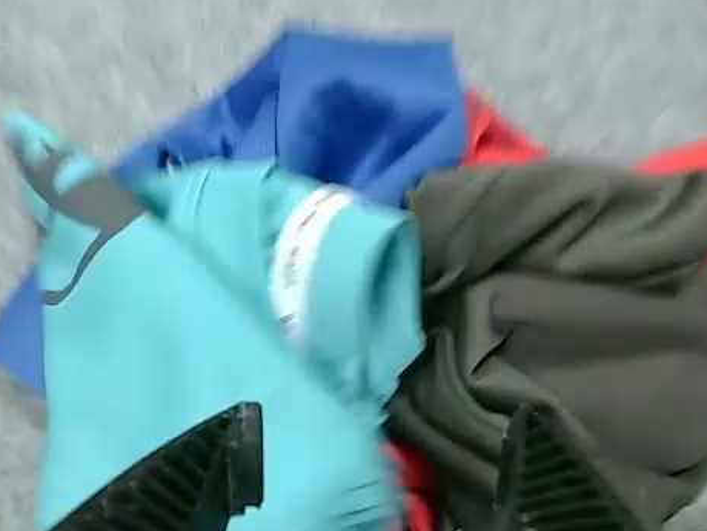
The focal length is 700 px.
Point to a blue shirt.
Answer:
[334,105]

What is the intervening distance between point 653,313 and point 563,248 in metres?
0.038

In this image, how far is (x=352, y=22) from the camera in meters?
0.304

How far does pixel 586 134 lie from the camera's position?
319 millimetres

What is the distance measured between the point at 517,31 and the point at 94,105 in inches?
7.32

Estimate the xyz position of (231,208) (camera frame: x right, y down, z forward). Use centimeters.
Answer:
(-3.8, -1.8, 21.4)

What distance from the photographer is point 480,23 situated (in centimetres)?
31.8

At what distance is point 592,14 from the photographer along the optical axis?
1.086 ft

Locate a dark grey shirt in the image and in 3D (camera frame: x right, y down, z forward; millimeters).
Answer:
[581,291], at (73, 9, 232)

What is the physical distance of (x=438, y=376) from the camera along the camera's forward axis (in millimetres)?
222

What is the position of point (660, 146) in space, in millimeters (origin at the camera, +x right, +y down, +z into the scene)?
(134, -52, 325)

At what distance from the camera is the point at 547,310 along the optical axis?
228mm

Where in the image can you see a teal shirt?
(166,336)

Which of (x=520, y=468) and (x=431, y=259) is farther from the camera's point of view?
(x=431, y=259)

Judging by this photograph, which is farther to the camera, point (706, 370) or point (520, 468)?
point (706, 370)

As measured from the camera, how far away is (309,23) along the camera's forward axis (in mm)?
299

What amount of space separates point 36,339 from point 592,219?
189 millimetres

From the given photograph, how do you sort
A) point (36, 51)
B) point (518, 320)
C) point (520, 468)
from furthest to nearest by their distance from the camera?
point (36, 51)
point (518, 320)
point (520, 468)

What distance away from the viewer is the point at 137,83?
279mm

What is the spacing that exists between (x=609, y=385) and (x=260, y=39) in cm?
18.9
